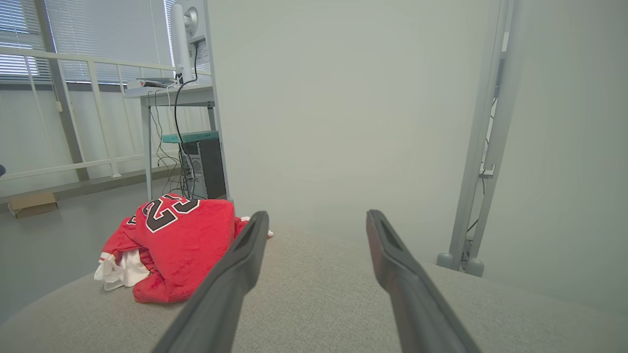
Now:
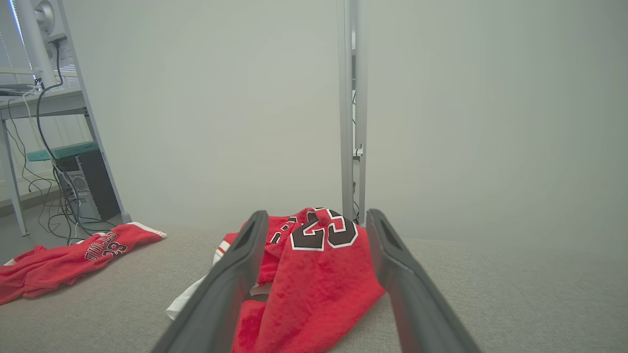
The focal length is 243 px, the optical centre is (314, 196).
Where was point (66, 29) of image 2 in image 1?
[207, 31]
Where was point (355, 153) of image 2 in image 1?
[482, 171]
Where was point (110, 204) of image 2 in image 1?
[218, 187]
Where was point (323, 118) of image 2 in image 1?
[447, 130]
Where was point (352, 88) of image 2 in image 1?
[494, 96]
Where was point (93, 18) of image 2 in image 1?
[231, 22]
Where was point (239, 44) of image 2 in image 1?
[363, 46]
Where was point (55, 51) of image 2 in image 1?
[194, 51]
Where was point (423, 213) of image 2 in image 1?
[565, 263]
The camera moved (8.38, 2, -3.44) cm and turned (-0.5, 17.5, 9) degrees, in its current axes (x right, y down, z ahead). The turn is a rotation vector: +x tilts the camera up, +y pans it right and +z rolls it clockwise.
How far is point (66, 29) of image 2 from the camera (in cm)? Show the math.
In image 1: (207, 31)
Lens distortion: too large to triangulate
Depth by eye ≈ 81.8 cm
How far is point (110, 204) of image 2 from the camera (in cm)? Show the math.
In image 1: (218, 187)
Lens distortion: small
Corrected for the turn = (218, 187) rotated by (0.5, -17.5, -9) degrees = (117, 208)
Shift in x = 117 - 110 = 7 px, too small to triangulate
Depth by eye ≈ 173.4 cm
